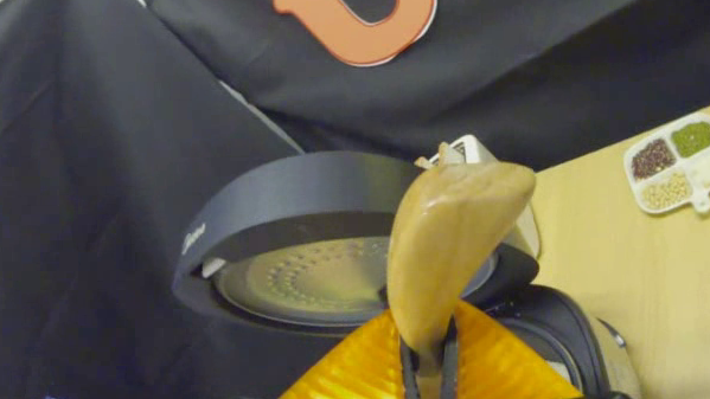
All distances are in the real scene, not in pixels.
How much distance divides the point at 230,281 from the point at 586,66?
0.65m

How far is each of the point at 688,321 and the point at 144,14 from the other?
114.6 cm

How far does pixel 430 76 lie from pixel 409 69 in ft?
0.15

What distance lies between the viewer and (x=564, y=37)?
0.52 m

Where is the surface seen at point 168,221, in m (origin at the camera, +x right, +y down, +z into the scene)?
(-0.552, 0.089, 1.033)

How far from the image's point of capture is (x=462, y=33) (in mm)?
600

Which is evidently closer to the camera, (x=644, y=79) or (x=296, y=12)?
(x=644, y=79)

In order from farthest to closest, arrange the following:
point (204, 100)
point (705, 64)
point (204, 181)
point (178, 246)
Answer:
point (178, 246), point (204, 181), point (204, 100), point (705, 64)

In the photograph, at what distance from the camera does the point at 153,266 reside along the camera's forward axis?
1.02m

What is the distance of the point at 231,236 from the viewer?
0.17m

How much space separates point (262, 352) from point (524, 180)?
45.62 inches

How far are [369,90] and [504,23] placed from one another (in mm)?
304

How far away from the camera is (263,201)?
0.542ft

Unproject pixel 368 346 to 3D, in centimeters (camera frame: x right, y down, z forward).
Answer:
(0.2, 5.4, 11.4)

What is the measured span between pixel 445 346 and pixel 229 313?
19.4 centimetres

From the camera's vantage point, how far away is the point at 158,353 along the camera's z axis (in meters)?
0.90

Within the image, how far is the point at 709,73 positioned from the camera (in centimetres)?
42.4

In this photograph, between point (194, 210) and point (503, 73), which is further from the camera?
point (194, 210)

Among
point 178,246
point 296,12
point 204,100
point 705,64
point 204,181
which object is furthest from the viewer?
point 178,246

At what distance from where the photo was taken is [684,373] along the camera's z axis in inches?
9.38

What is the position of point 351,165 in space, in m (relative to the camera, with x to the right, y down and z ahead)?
(-0.002, -0.017, 0.169)

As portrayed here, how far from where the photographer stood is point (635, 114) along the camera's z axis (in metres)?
0.55

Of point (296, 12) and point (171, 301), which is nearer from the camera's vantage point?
point (296, 12)
